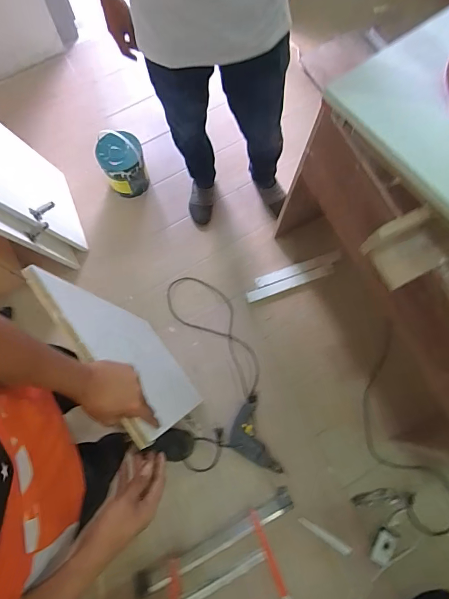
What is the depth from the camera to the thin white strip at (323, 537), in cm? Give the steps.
Edge pixels: (300, 517), (350, 554)
Physical size across the line of sight ≈ 21.6 cm
Size in the image = sqrt((350 - 300)^2 + (554 - 517)^2) = 62 px
Focal length ≈ 380 px
Distance = focal length * physical size / size in the image = 380 * 21.6 / 62 = 132.4 cm
